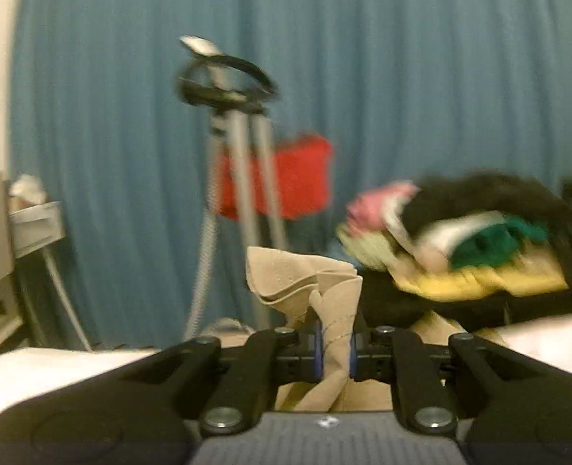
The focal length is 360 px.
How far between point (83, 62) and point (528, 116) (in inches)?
72.51

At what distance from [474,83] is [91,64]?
5.056ft

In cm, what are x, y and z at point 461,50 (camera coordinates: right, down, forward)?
(61.8, -66.7, 107.4)

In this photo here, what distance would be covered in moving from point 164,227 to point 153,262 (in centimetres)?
16.2

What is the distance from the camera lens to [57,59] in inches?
50.12

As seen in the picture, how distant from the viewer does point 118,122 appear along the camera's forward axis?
1303mm

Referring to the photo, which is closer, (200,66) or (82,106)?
(200,66)

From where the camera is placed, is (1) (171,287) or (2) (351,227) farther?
(1) (171,287)

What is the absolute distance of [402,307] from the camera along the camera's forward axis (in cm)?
76.9

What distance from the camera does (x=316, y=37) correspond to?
1138mm

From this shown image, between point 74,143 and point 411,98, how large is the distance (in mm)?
1388

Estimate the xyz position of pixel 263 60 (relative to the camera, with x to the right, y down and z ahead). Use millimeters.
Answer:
(-90, -591, 1148)

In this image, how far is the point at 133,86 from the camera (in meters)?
1.263

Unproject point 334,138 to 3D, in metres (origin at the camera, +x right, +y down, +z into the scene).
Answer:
(0.164, -0.328, 1.222)

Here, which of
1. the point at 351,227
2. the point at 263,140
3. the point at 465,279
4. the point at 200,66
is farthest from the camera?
the point at 351,227

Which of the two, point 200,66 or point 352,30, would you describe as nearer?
point 200,66

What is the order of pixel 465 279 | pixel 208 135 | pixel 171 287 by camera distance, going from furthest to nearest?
pixel 171 287, pixel 208 135, pixel 465 279

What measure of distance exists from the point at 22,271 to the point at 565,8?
2519 millimetres

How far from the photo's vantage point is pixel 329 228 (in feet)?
4.227

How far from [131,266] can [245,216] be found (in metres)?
0.868

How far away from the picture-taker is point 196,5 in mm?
1156

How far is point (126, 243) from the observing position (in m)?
1.410

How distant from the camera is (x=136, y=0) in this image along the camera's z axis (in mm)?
1174
